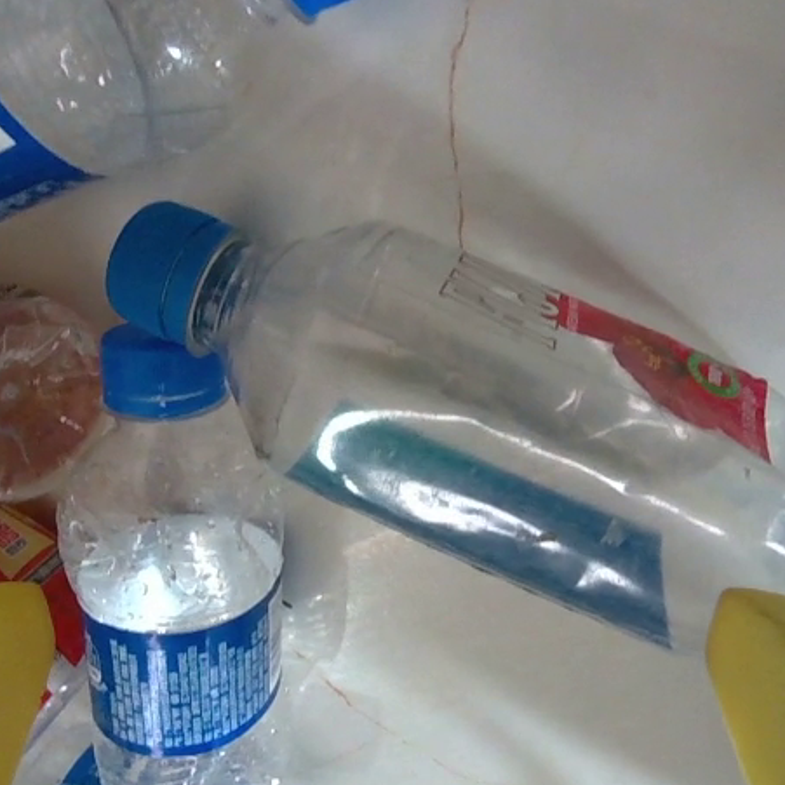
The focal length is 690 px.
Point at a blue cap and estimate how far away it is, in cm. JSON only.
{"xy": [155, 380], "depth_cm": 16.0}
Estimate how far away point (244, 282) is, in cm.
14.5
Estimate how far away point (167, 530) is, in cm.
17.0
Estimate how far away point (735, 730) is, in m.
0.089
